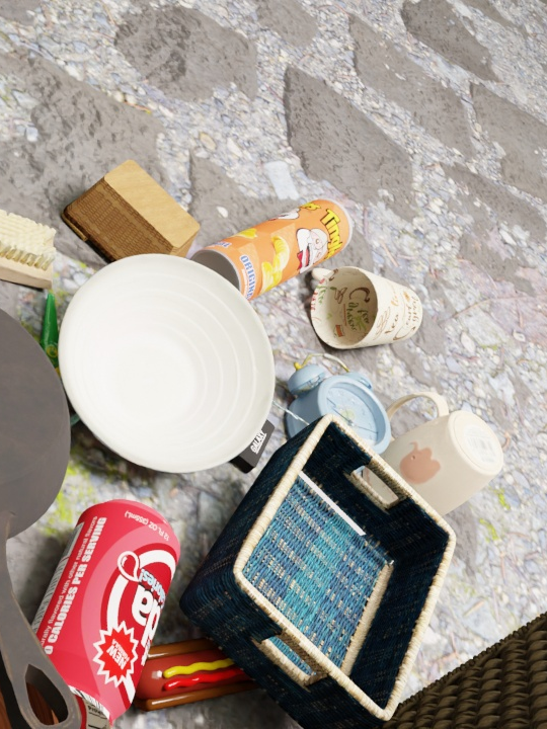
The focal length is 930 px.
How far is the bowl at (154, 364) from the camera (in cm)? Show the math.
Edge pixels: (163, 254), (163, 472)
Physical size across the line of sight ≈ 17.3 cm
Apparent size = 472 − 254 = 218 px
Depth = focal length × physical size / apparent size = 930 × 17.3 / 218 = 73.8 cm
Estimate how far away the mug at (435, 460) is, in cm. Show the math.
Edge pixels: (394, 401), (482, 489)
Physical size across the line of sight ≈ 11.3 cm
Apparent size = √((482 − 394)² + (489 − 401)²) = 124 px
Depth = focal length × physical size / apparent size = 930 × 11.3 / 124 = 84.8 cm
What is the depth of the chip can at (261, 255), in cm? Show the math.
Edge pixels: (220, 275), (350, 218)
Physical size across the line of sight ≈ 13.9 cm
Apparent size = √((350 − 220)² + (275 − 218)²) = 142 px
Depth = focal length × physical size / apparent size = 930 × 13.9 / 142 = 91.0 cm
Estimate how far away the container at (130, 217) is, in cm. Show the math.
Edge pixels: (102, 177), (184, 257)
Physical size across the line of sight ≈ 10.3 cm
Apparent size = √((184 − 102)² + (257 − 177)²) = 115 px
Depth = focal length × physical size / apparent size = 930 × 10.3 / 115 = 83.3 cm
